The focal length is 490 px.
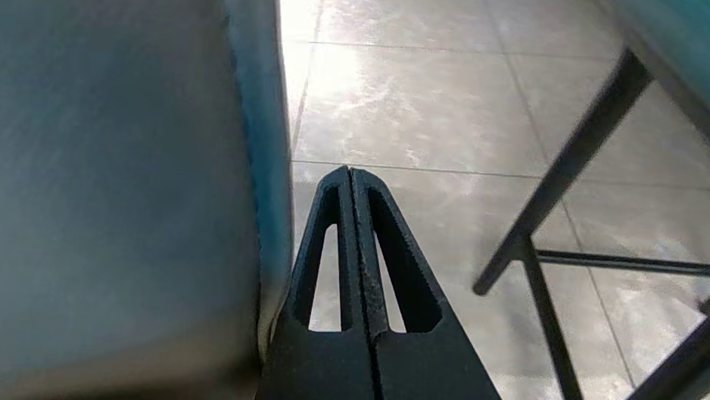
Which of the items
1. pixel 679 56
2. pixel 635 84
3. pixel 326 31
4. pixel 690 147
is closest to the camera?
pixel 679 56

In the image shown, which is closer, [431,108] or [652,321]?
[652,321]

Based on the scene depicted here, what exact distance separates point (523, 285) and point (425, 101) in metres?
0.63

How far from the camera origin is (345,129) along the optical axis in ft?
4.15

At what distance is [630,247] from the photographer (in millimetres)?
1036

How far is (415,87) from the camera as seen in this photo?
1.43m

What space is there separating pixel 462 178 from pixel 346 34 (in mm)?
771

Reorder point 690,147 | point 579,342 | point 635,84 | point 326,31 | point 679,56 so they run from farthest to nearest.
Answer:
1. point 326,31
2. point 690,147
3. point 579,342
4. point 635,84
5. point 679,56

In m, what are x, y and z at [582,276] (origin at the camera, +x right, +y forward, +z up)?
(0.436, 0.977, -0.149)

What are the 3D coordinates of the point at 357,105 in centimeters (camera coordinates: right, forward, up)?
(0.3, 134.9, 26.1)

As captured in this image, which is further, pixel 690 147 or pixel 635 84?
pixel 690 147

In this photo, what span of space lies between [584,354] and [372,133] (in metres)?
0.69

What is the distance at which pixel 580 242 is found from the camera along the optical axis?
1044mm

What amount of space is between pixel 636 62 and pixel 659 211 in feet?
2.33

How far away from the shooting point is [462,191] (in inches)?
44.34

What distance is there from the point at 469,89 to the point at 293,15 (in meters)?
0.71

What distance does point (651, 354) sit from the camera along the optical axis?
2.826ft

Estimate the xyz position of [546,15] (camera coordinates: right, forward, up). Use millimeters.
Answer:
(698, 1852, 678)

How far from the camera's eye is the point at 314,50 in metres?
1.56

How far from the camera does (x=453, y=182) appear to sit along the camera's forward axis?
114.6 centimetres

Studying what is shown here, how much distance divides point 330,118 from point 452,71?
456 mm

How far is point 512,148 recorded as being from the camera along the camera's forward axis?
1.25 metres

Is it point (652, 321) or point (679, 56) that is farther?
point (652, 321)
